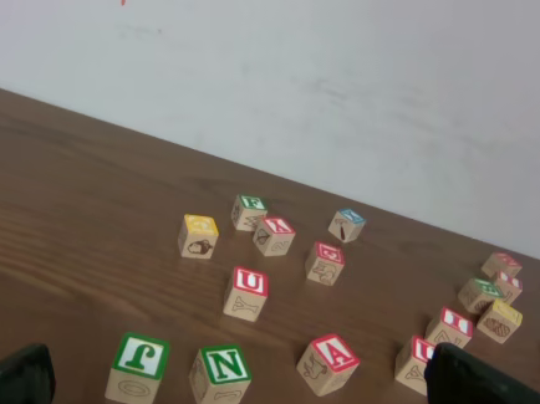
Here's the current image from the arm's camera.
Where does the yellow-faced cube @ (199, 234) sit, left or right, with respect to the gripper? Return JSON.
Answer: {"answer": "left"}
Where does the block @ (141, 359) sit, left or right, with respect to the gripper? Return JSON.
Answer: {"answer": "left"}
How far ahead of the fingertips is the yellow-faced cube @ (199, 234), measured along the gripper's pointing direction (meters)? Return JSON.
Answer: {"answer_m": 0.272}
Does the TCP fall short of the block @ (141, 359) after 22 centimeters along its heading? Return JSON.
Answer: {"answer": false}
